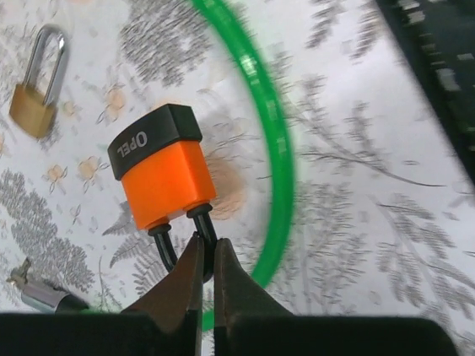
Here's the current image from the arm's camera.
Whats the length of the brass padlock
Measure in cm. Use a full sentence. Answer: The true length of the brass padlock, not its pixel size, is 7.2 cm.
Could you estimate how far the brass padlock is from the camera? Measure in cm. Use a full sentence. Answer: The brass padlock appears at a camera distance of 23.9 cm.
